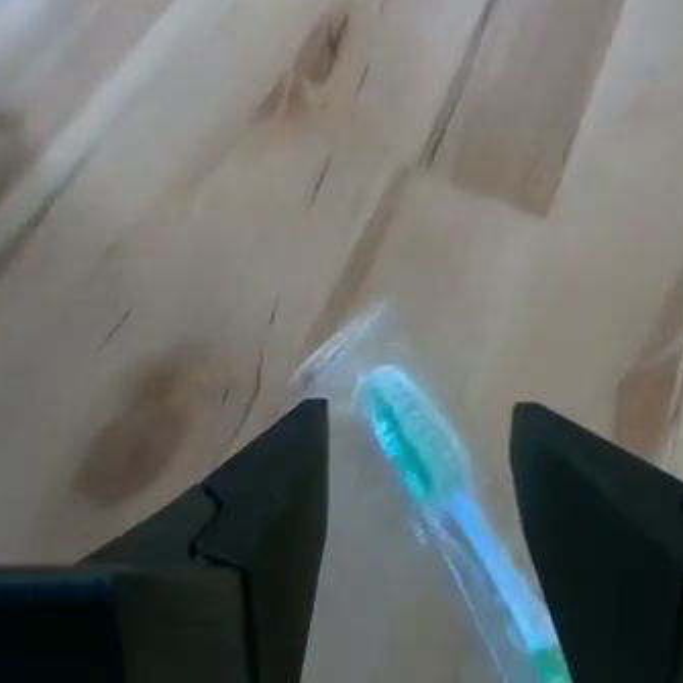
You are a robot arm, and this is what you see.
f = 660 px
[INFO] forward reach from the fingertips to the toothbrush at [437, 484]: 26 millimetres
